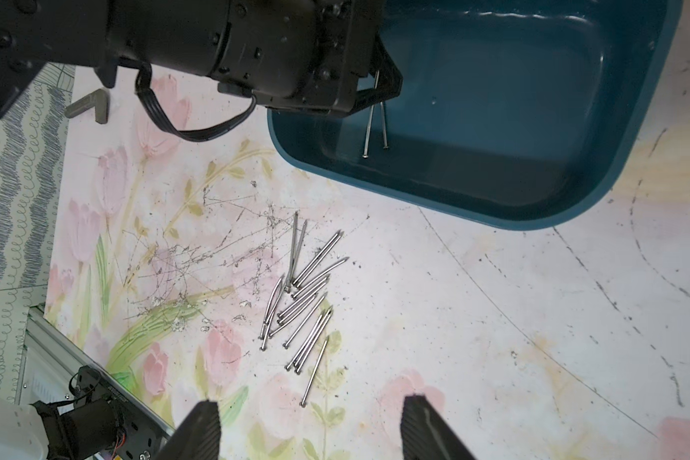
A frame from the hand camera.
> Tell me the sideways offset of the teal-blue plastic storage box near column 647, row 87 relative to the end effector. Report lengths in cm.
Right by 17.4 centimetres
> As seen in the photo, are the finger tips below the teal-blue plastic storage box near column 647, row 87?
Yes
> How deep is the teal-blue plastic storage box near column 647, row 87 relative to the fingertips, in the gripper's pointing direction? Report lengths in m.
0.124 metres
